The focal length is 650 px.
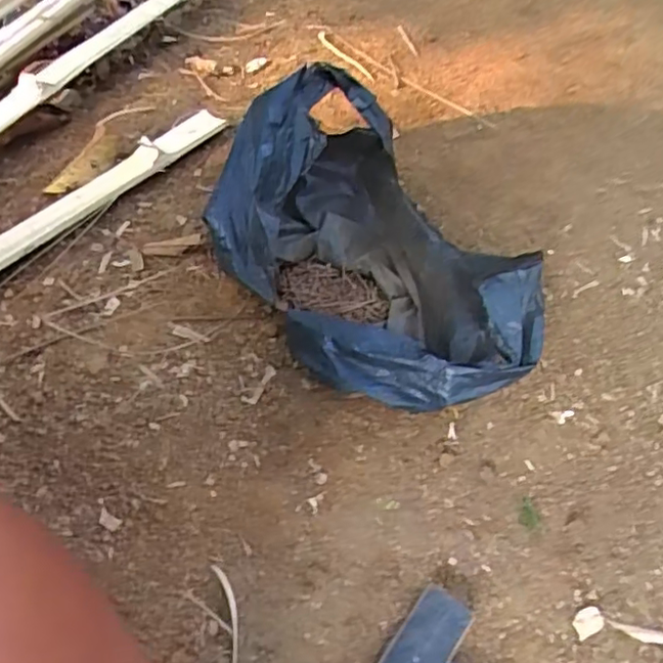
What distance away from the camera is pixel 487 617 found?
0.425 m

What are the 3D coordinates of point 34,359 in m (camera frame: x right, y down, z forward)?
(-0.243, 0.023, 0.529)

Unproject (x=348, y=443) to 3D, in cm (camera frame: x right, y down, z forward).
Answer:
(1.3, 8.4, 48.4)

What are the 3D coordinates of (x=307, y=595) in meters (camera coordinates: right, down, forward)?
(-0.016, 0.172, 0.420)

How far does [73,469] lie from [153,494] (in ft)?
0.213

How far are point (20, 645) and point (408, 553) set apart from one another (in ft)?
0.963

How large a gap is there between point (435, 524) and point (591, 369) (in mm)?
201

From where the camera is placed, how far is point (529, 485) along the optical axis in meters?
0.486

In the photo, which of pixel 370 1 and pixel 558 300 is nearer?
pixel 558 300

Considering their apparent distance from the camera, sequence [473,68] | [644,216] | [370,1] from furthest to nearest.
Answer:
1. [370,1]
2. [473,68]
3. [644,216]

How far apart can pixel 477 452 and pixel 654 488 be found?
0.448 ft

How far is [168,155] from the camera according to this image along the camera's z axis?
656mm

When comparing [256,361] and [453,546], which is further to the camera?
[256,361]

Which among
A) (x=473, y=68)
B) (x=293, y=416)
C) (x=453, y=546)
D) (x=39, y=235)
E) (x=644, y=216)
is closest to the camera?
(x=453, y=546)

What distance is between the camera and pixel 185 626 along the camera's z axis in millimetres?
409

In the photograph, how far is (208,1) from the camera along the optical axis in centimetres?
101.0

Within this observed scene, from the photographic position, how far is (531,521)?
469 mm

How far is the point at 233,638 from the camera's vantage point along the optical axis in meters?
0.399

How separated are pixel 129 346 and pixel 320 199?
21.6 centimetres

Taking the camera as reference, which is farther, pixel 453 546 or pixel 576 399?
pixel 576 399

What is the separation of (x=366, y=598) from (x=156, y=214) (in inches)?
16.02

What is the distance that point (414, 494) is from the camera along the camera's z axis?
0.464 m

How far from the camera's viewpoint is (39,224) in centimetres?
59.3
